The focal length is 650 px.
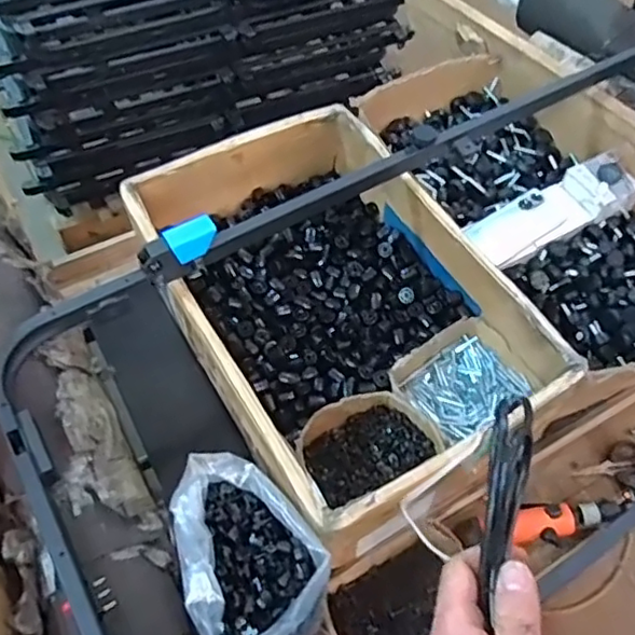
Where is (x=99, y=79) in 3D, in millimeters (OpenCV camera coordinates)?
(-513, -563, 1549)

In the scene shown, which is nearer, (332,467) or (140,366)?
(332,467)

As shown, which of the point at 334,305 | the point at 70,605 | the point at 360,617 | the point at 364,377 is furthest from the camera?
the point at 334,305

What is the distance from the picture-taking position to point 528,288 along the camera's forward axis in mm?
924

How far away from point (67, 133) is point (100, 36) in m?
0.25

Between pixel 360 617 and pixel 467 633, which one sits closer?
pixel 467 633

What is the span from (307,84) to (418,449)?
5.332 feet

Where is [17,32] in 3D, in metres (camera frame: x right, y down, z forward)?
(-0.611, -0.581, 1.342)

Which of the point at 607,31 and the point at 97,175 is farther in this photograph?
the point at 97,175

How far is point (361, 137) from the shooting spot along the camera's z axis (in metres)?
0.92

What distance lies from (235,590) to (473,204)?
68.1 centimetres

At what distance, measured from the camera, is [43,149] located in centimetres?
165.5

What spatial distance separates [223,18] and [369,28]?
543 mm

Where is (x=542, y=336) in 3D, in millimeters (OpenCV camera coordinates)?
(258, 22, 741)

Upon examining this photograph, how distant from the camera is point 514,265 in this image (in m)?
0.93

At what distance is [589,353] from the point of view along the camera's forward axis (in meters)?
0.86

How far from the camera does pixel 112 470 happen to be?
65.7 cm

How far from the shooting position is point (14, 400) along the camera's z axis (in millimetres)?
654

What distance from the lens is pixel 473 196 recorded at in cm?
103.6

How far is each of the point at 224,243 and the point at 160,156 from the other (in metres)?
1.09

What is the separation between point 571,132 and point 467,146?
11.57 inches

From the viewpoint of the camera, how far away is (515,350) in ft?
2.68

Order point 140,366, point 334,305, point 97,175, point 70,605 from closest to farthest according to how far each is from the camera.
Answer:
point 70,605 → point 334,305 → point 140,366 → point 97,175
